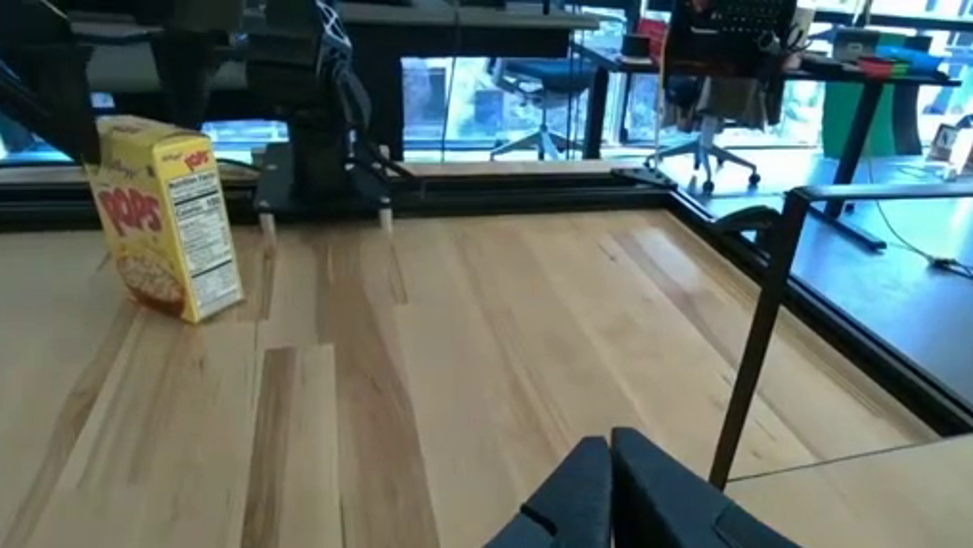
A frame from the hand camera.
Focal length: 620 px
Which way should the camera pan to bring the yellow box at (156, 188) to the centre of the view, left or right? -> Left
Would tapping the yellow box at (156, 188) from the right move it closer to the middle of the image? -> No
